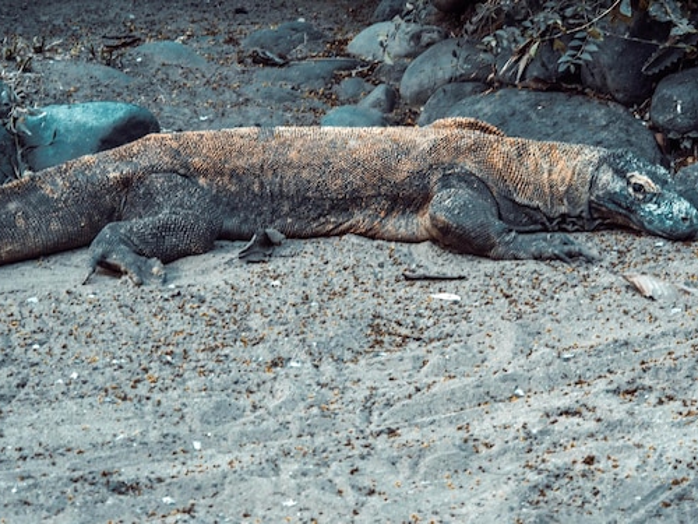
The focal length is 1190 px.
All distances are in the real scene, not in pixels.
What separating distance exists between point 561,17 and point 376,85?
1.85 m

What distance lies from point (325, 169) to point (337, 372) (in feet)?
5.57

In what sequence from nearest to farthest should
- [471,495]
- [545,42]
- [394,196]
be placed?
1. [471,495]
2. [394,196]
3. [545,42]

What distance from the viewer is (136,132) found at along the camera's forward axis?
6.58m

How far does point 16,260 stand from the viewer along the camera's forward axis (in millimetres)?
5476

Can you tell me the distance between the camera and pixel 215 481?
3.52 metres

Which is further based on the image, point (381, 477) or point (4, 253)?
point (4, 253)

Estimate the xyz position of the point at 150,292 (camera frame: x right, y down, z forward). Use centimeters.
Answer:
(-85, 13, 505)

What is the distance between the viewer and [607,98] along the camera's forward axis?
21.9 feet

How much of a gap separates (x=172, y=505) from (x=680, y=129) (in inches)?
155

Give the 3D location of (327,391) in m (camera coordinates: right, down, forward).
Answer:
(-0.08, 0.45, 4.14)

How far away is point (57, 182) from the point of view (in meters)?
5.55

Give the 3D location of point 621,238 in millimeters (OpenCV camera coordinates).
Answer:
(1298, -113, 5638)

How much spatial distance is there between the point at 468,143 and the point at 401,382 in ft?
6.38

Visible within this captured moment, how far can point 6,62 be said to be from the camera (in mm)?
8060

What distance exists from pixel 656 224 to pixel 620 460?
2224 millimetres

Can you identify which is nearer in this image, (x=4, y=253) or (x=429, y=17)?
(x=4, y=253)

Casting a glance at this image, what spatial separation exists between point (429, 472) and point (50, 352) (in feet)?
5.44

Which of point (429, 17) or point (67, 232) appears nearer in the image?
point (67, 232)

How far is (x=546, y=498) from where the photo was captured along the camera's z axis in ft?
11.0

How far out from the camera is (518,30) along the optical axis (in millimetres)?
6482

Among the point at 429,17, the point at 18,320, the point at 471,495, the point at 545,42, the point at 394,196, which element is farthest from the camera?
the point at 429,17

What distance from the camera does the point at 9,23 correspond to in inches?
374
